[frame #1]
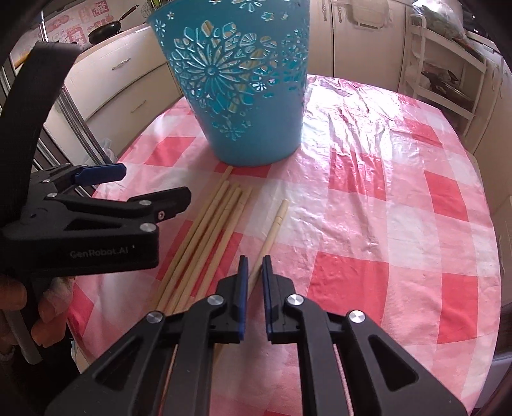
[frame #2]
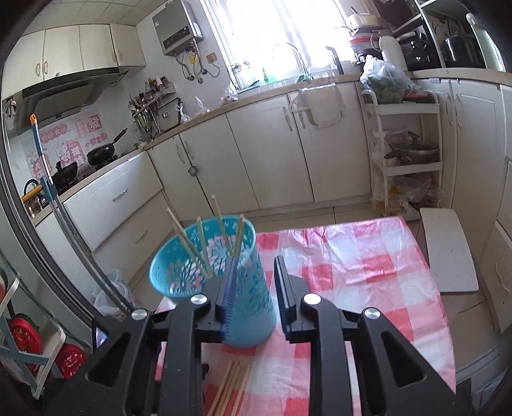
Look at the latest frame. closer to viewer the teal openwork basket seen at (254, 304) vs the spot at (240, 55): The teal openwork basket seen at (254, 304)
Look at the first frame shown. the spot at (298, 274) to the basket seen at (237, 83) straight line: 5 in
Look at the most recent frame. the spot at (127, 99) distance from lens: 57 in
